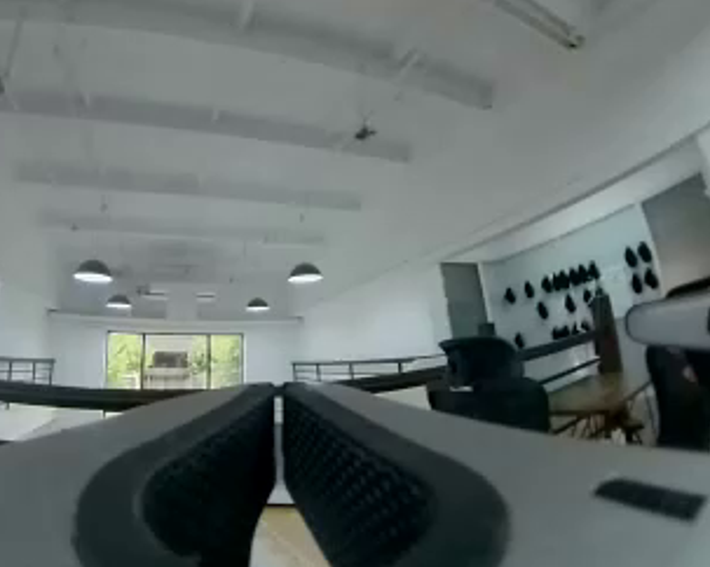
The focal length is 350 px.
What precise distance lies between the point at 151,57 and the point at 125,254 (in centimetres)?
474.2

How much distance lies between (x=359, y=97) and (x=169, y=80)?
2.06 metres

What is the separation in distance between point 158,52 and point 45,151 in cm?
250.2

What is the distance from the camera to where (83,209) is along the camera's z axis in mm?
4545

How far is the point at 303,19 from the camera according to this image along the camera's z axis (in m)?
2.36

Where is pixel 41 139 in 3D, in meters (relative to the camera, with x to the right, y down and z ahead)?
(-3.832, -1.636, 3.004)

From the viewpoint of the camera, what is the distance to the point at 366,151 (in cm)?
450.8

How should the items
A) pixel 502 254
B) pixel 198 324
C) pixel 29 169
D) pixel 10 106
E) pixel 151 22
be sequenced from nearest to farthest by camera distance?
1. pixel 151 22
2. pixel 10 106
3. pixel 29 169
4. pixel 502 254
5. pixel 198 324

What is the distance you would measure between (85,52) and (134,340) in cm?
542.1

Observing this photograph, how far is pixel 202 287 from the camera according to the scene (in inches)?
274.30

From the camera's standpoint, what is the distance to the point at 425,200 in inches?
192.16

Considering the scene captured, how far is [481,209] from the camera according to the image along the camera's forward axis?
13.482 feet

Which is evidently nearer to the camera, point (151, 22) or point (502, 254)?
point (151, 22)

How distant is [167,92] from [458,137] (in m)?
3.51

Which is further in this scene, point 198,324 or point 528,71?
point 198,324

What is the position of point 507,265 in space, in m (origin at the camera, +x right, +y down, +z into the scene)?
(2.558, -0.233, 5.978)

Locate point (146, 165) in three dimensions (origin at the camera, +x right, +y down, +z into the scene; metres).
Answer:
(-2.828, -1.554, 4.065)

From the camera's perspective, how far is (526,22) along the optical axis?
2.36 metres

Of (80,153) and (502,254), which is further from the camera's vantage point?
(502,254)

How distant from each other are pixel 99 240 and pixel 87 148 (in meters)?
2.61

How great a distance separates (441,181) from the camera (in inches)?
180.31

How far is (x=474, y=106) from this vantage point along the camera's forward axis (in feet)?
11.84

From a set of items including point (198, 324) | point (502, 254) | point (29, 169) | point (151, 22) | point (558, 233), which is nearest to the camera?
point (151, 22)
